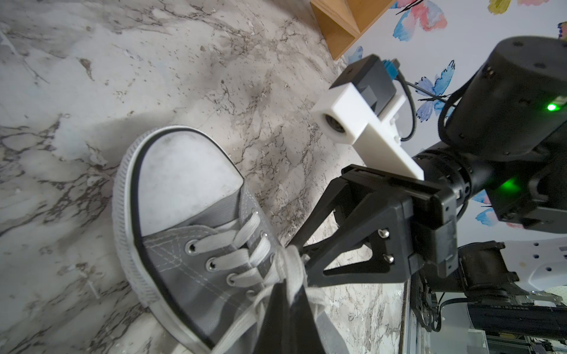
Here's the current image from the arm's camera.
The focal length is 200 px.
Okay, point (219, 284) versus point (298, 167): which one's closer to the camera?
point (219, 284)
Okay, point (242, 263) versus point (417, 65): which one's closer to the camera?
point (242, 263)
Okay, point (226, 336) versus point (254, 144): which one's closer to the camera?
point (226, 336)
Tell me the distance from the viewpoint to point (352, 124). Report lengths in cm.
10.7
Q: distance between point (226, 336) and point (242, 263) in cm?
4.0
